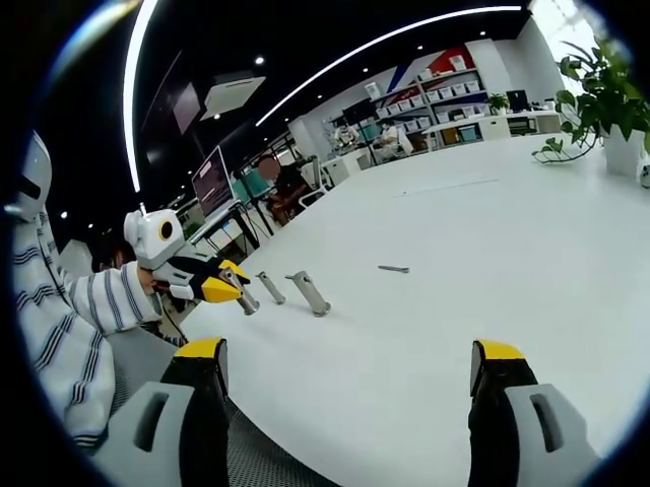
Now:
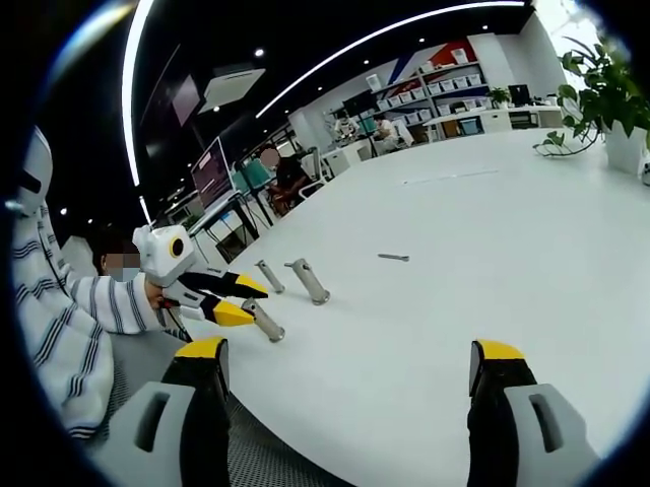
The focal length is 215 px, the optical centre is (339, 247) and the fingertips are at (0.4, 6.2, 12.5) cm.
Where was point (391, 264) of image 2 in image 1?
[390, 276]
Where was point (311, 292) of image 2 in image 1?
[312, 304]
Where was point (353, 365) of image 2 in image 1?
[353, 375]
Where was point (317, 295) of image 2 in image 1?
[318, 307]
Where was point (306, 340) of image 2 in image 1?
[306, 350]
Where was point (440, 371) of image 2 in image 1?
[438, 377]
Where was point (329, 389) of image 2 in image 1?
[329, 397]
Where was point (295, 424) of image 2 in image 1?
[293, 432]
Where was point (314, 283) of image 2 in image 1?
[315, 296]
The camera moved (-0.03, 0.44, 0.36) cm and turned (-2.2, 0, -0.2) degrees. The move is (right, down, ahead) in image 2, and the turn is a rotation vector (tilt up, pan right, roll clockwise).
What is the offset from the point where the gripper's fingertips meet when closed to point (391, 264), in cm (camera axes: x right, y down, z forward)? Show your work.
Same point in image 1: (390, 276)
Lens distortion: small
Without the rotation = (390, 276) rotated by (2.2, 0, 0.2) degrees = (390, 268)
Parallax in y = 268 - 264 = 4 px, too small to triangulate
Estimated depth ~ 28.9 cm
Right of the camera = (x - centre x) * depth / focal length = (391 - 339) * 28.9 / 215 = 7.0 cm
Down from the camera = (y - centre y) * depth / focal length = (264 - 247) * 28.9 / 215 = 2.3 cm
From the fingertips = (right, down, depth) - fingertips = (7.0, 2.3, 28.9) - (0.4, 6.2, 12.5) = (6.6, -3.9, 16.4) cm
Between the fingers? no
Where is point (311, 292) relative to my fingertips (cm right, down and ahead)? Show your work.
Same point in image 1: (312, 304)
Lens distortion: small
Without the rotation = (312, 304) rotated by (2.2, 0, 0.2) degrees = (312, 295)
Parallax in y = 295 - 292 = 3 px, too small to triangulate
Estimated depth ~ 27.5 cm
Right of the camera = (x - centre x) * depth / focal length = (311 - 339) * 27.5 / 215 = -3.6 cm
Down from the camera = (y - centre y) * depth / focal length = (292 - 247) * 27.5 / 215 = 5.8 cm
From the fingertips = (right, down, depth) - fingertips = (-3.6, 5.8, 27.5) - (0.4, 6.2, 12.5) = (-4.0, -0.4, 15.0) cm
Between the fingers? no
